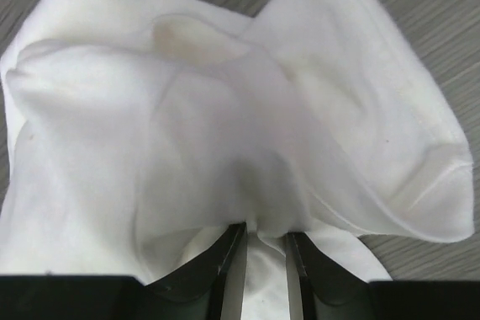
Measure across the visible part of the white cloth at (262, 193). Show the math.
Actual span ≈ 22.0 cm
Endpoints: (7, 193), (472, 193)
Apparent span = 472 - 7 = 465 px
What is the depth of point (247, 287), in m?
0.170
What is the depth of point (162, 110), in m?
0.138
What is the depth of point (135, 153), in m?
0.147
